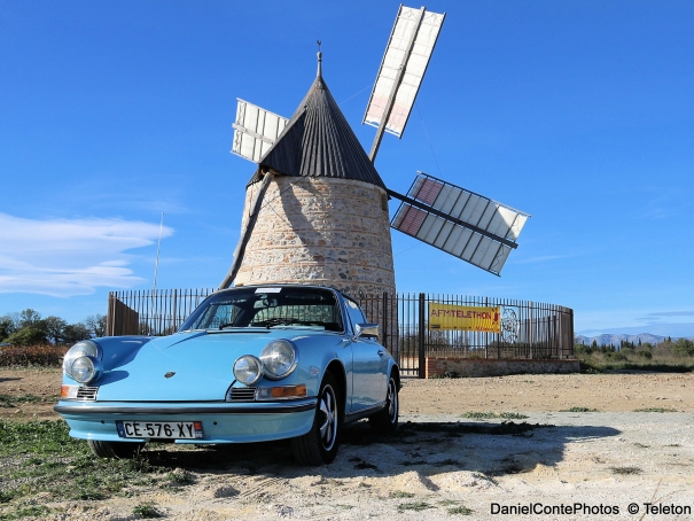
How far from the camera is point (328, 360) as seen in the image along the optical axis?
555 centimetres

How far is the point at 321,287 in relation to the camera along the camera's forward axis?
22.7 feet

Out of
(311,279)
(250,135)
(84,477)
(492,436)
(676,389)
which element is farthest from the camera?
(250,135)

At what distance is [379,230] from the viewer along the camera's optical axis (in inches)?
878

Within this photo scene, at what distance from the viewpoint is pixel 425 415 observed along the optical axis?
10.4m

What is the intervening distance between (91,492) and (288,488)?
1.15 m

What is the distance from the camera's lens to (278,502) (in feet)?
13.9

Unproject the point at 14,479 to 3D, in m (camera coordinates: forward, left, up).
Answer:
(5.04, 2.20, -1.44)

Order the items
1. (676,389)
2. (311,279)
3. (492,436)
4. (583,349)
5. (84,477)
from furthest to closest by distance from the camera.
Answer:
(583,349), (311,279), (676,389), (492,436), (84,477)

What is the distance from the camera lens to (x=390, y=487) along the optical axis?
4.69 m

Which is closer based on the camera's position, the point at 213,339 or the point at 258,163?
the point at 213,339

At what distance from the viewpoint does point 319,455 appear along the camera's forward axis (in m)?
5.33

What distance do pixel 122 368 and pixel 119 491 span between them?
115cm

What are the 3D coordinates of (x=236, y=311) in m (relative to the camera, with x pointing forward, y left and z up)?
(6.80, 0.99, -0.46)

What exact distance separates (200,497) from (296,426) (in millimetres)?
894

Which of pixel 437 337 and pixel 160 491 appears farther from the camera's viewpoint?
pixel 437 337

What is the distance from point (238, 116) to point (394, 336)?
11.6 m

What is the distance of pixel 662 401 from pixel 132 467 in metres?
10.2

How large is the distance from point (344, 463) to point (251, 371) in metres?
1.24

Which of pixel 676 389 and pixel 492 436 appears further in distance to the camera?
pixel 676 389

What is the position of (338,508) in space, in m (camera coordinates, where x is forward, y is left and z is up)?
(4.05, 0.04, -1.34)

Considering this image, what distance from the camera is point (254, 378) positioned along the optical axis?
16.3ft

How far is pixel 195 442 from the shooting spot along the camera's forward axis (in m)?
5.08
